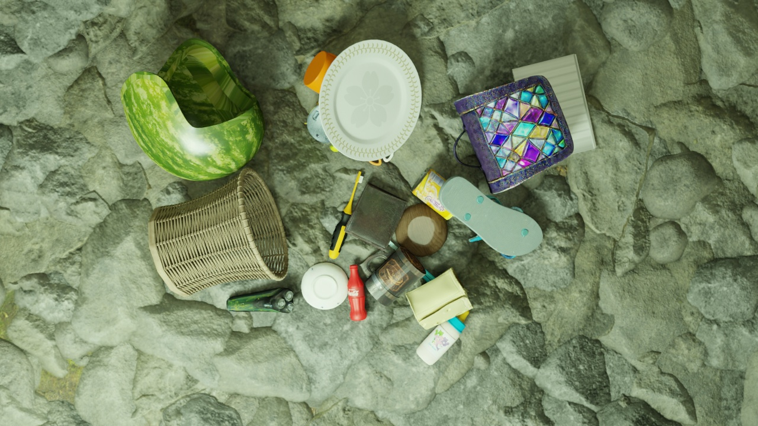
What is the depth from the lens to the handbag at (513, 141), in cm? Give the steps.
Opposite edges: (494, 87), (532, 176)
True span parallel to the image plane: about 20.0 cm
Span in pixels = sqrt((532 - 494)^2 + (176 - 87)^2) = 97 px
Focal length: about 540 px
Distance = focal length * true span / span in pixels = 540 * 20.0 / 97 = 111.3 cm
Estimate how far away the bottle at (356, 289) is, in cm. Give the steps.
Opposite edges: (353, 264), (359, 321)
True span parallel to the image plane: about 12.4 cm
Span in pixels = sqrt((359 - 353)^2 + (321 - 264)^2) = 57 px
Distance = focal length * true span / span in pixels = 540 * 12.4 / 57 = 117.5 cm
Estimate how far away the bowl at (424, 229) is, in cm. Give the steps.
Opposite edges: (401, 217), (443, 245)
True span parallel to the image plane: about 10.9 cm
Span in pixels = sqrt((443 - 401)^2 + (245 - 217)^2) = 50 px
Distance = focal length * true span / span in pixels = 540 * 10.9 / 50 = 117.7 cm
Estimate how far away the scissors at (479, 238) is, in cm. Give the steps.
Opposite edges: (513, 206), (505, 258)
True span parallel to the image plane: about 11.6 cm
Span in pixels = sqrt((513 - 505)^2 + (258 - 206)^2) = 53 px
Distance = focal length * true span / span in pixels = 540 * 11.6 / 53 = 118.2 cm
